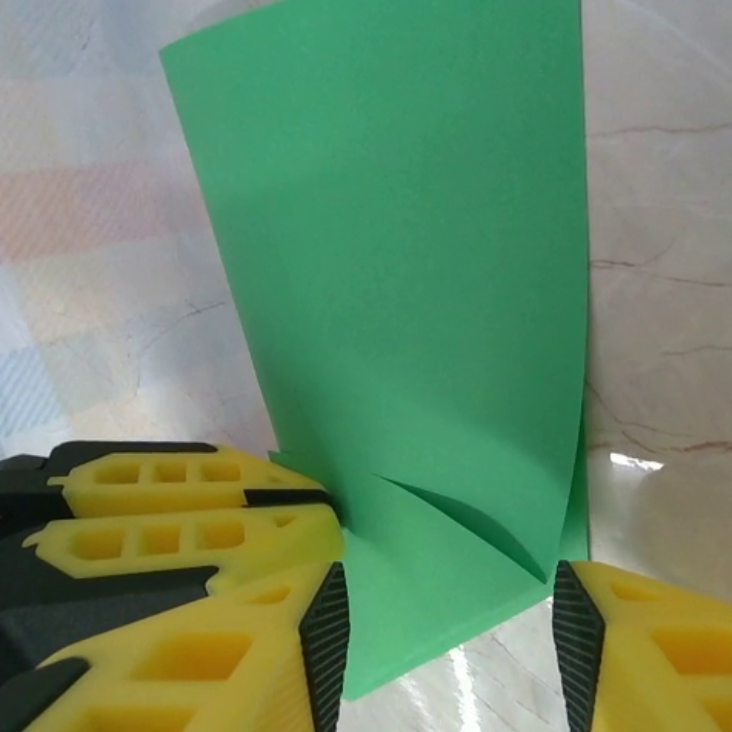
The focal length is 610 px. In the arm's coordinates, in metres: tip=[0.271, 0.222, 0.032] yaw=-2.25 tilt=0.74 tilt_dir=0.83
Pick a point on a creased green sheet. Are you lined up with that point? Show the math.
Creased green sheet: pixel (388, 140)
Spot straight below the gripper: (535, 521)
Offset right in the picture ~ -0.032 m
Offset up in the picture ~ 0.062 m
Picture right, in the arm's axes = (cos(yaw), sin(yaw)) = (cos(-2.25), sin(-2.25)) = (-0.628, -0.778)
Picture up, in the arm's axes = (-sin(yaw), cos(yaw)) = (0.778, -0.628)
Move = offset right * picture right + offset up * picture up = -0.032 * (-0.628, -0.778) + 0.062 * (0.778, -0.628) = (0.068, -0.014) m
New position = tip + move = (0.271, 0.222) + (0.068, -0.014) = (0.339, 0.208) m
Distance to move = sqrt(0.068**2 + (-0.014)**2) = 0.069 m
Lined up (within 0.02 m)? 0.069 >= 0.02, so no
